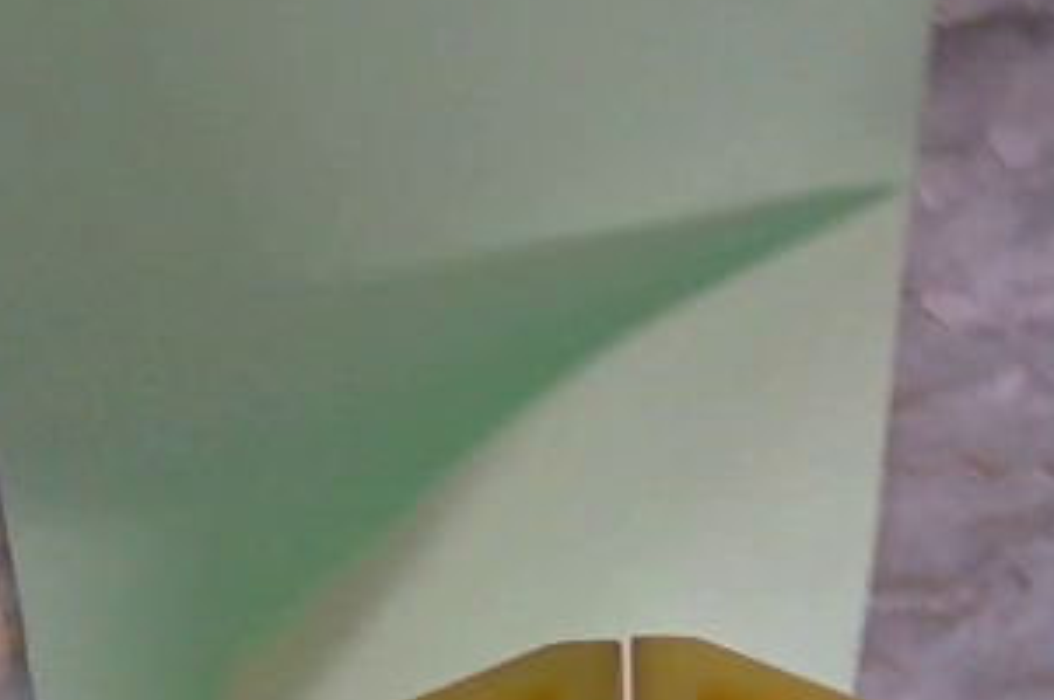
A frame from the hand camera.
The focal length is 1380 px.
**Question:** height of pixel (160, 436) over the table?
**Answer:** Its height is 0.000 m.

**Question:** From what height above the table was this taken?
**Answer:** The camera is at 0.101 m.

